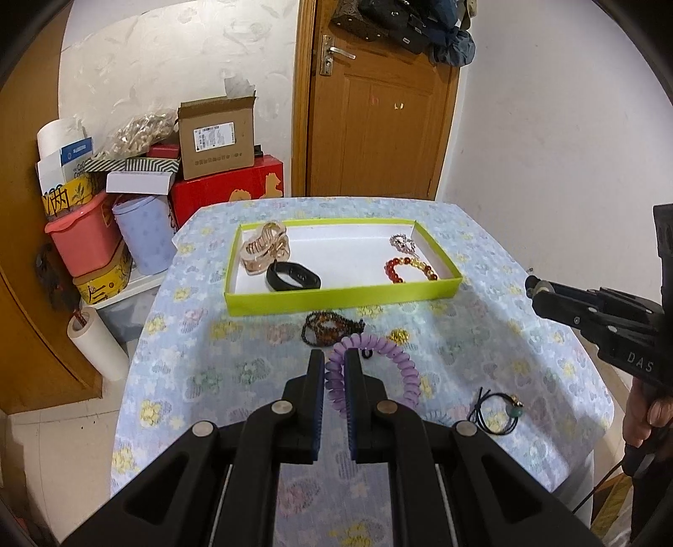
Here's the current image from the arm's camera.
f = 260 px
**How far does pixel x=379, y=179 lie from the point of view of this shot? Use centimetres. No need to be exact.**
about 119 centimetres

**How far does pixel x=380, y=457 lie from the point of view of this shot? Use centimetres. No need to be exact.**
about 7 centimetres

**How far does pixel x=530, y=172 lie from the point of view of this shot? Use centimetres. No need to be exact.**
about 89 centimetres

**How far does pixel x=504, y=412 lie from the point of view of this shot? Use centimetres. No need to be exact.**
about 19 centimetres

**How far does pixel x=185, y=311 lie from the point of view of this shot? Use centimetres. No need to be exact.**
about 26 centimetres

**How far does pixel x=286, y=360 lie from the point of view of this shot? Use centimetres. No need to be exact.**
about 23 centimetres

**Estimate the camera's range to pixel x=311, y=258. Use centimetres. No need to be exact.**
about 35 centimetres

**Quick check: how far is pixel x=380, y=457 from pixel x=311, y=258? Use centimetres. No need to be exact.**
about 30 centimetres

